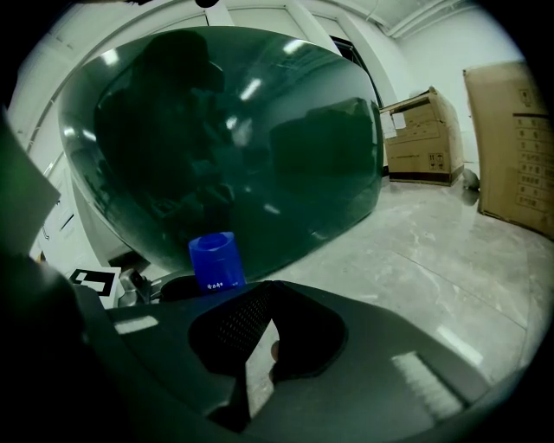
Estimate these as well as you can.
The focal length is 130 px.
> How far off is the point at 312,222 from whoever took this picture?
~11.5 in
> Estimate how far from the lens the point at 294,257 is.
~12.3 in
> Of the point at 341,146 and the point at 363,162, which has the smaller depth?
the point at 341,146
